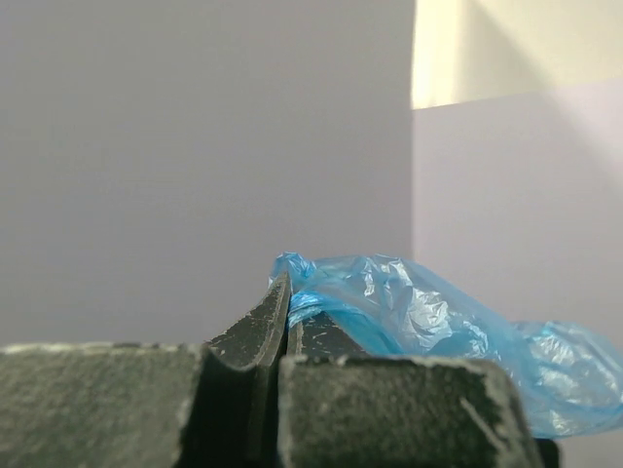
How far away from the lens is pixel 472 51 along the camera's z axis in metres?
0.773

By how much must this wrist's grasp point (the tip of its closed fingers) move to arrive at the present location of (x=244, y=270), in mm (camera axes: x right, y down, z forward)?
(-104, 39, 490)

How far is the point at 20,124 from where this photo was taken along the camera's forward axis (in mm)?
419

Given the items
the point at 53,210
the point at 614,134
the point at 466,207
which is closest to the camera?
the point at 53,210

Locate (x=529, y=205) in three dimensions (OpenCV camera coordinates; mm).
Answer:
(419, -60, 723)

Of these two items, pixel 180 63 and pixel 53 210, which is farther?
pixel 180 63

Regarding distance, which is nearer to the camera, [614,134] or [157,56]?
[157,56]

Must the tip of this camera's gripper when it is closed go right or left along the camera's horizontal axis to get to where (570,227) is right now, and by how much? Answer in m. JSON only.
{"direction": "right", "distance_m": 0.472}

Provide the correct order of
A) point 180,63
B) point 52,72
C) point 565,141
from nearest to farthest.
1. point 52,72
2. point 180,63
3. point 565,141

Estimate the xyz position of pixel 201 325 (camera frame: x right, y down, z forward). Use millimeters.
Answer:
(-174, 142, 610)

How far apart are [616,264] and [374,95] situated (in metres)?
0.516

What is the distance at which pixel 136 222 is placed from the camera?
525mm

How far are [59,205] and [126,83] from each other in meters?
0.172

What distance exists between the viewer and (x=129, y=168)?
0.503 meters

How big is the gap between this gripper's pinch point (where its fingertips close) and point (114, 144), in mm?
437

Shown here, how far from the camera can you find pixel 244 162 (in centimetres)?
60.5

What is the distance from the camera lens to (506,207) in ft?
2.466

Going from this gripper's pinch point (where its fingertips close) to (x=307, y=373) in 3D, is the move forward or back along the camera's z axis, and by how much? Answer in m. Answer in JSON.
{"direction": "back", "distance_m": 0.116}

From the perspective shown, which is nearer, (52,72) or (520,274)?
(52,72)

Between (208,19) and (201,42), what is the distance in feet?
0.110

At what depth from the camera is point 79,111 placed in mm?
451

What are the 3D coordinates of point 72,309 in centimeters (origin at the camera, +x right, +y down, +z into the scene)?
(-31.3, 9.6, 49.6)

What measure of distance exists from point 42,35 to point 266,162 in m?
0.322

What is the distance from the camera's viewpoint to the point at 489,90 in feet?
2.495

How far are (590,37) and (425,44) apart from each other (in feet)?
1.017

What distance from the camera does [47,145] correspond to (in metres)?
0.439

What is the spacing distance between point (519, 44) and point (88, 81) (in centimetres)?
73.2
